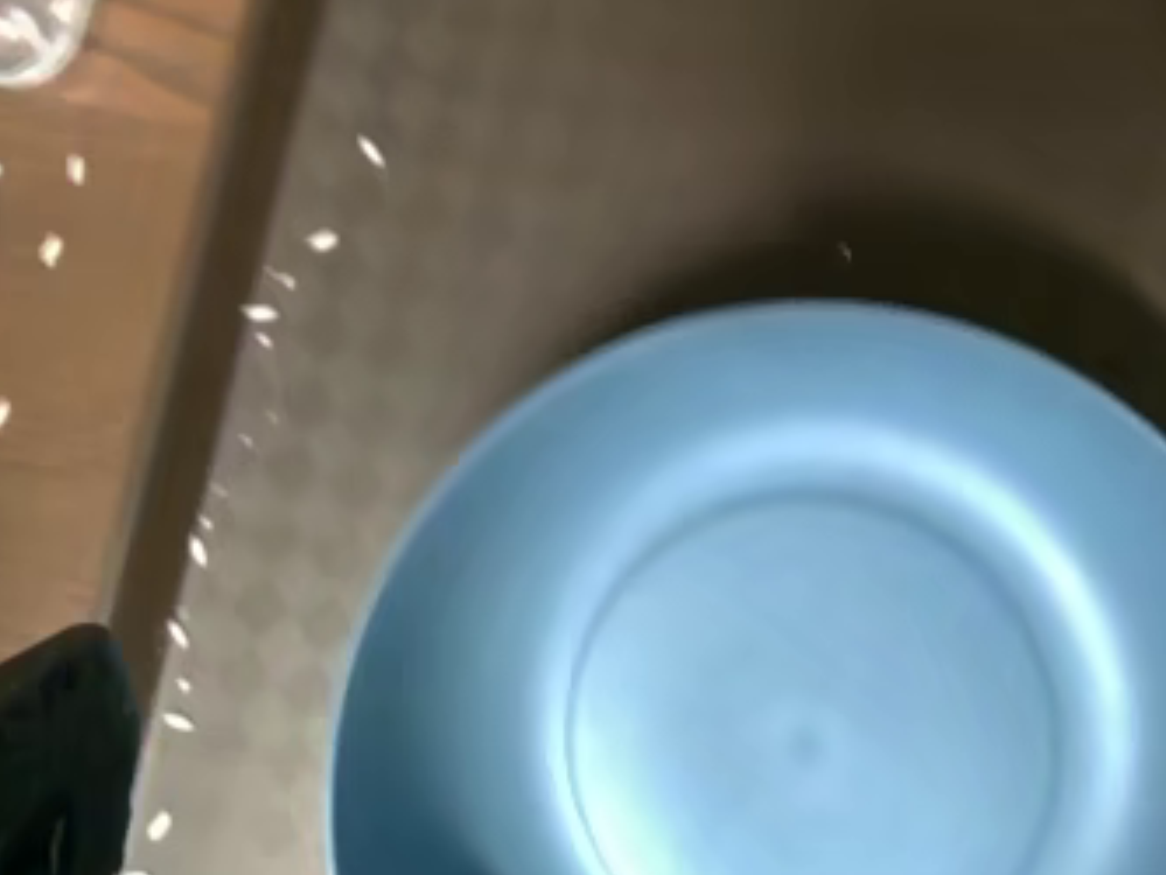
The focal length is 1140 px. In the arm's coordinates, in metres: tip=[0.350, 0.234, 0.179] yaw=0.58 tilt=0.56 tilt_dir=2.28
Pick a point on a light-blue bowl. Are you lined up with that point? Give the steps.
Light-blue bowl: at (828, 610)
Going straight down, the gripper lands at: (738, 543)
Offset right in the picture ≈ 0.021 m
Offset up in the picture ≈ -0.016 m
Picture right, in the arm's axes = (cos(yaw), sin(yaw)) = (cos(0.58), sin(0.58)) = (0.836, 0.548)
Picture up, in the arm's axes = (-sin(yaw), cos(yaw)) = (-0.548, 0.836)
Move = offset right * picture right + offset up * picture up = 0.021 * (0.836, 0.548) + (-0.016) * (-0.548, 0.836) = (0.026, -0.002) m
Target = tip + move = (0.350, 0.234) + (0.026, -0.002) = (0.376, 0.232) m
Length of the move = sqrt(0.026^2 + (-0.002)^2) = 0.026 m
Lined up (within 0.02 m)? 0.026 >= 0.02, so no
